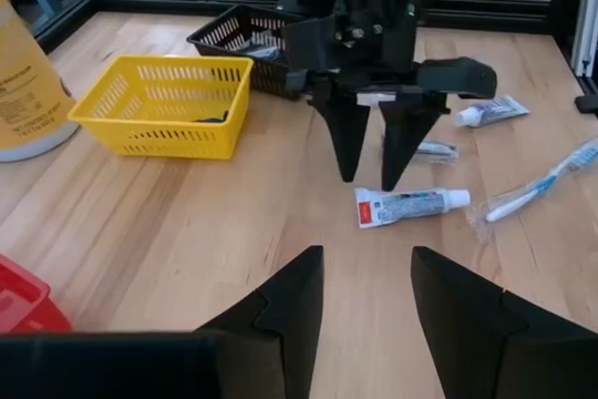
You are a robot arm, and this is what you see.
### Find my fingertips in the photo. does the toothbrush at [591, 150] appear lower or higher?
higher

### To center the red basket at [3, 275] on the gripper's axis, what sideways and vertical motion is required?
left by 24.2 cm, then down by 7.6 cm

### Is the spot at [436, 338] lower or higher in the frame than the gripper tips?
lower

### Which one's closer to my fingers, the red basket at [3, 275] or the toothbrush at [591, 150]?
red basket

